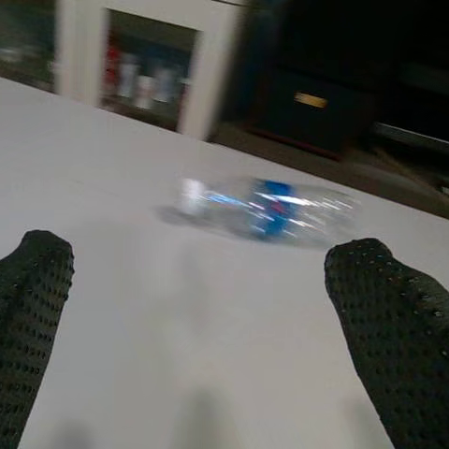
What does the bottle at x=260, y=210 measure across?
It measures about 5.3 cm.
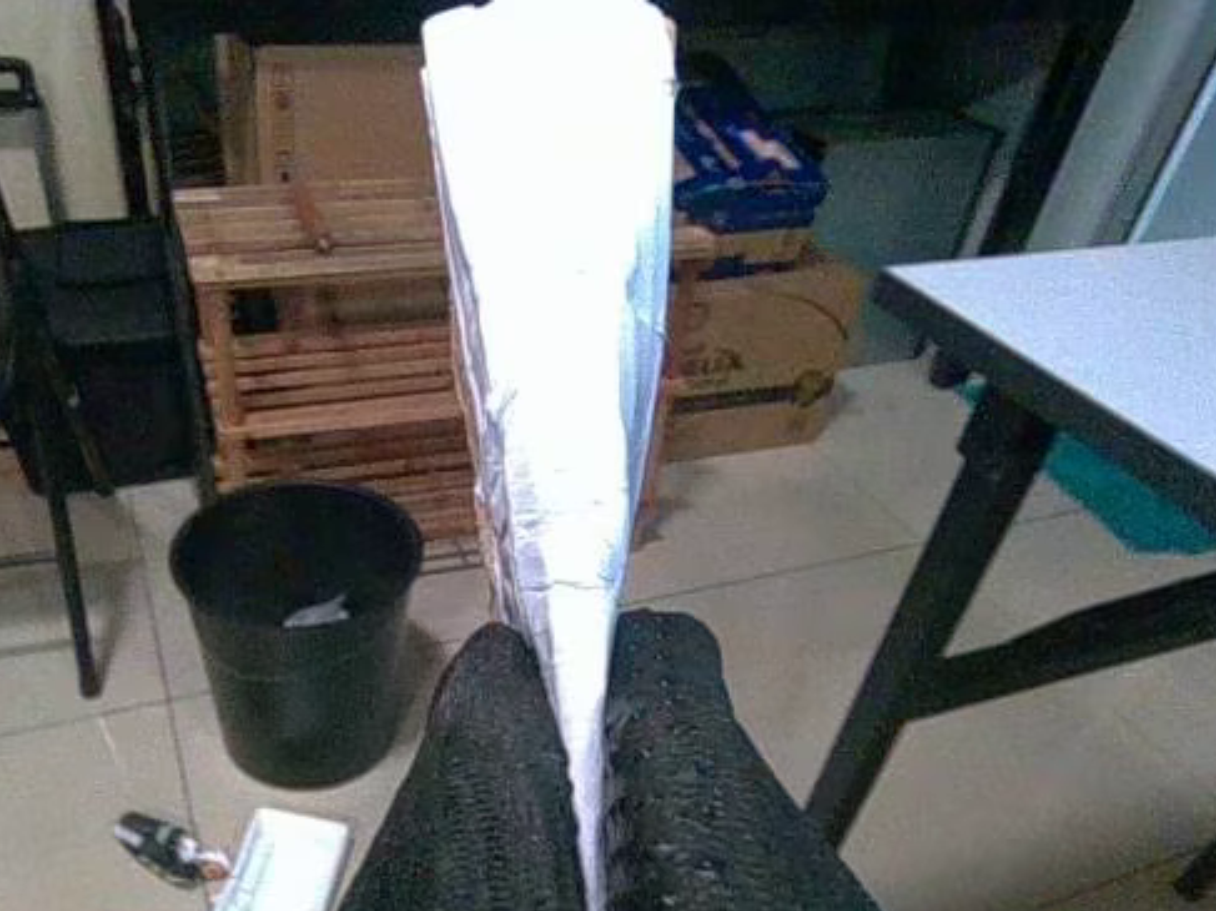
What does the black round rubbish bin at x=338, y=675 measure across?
It measures about 19.4 cm.
